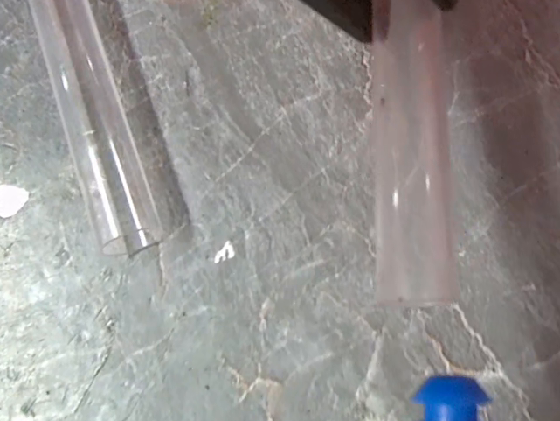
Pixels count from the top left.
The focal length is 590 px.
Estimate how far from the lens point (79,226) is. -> Point (79,226) sits about 0.182 metres away.
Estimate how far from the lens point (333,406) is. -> Point (333,406) sits about 0.157 metres away.
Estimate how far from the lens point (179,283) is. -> Point (179,283) sits about 0.173 metres away.
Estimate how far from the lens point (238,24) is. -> Point (238,24) sits about 0.189 metres away.
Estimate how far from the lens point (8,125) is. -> Point (8,125) sits about 0.194 metres away.
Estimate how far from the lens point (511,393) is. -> Point (511,393) sits about 0.148 metres away.
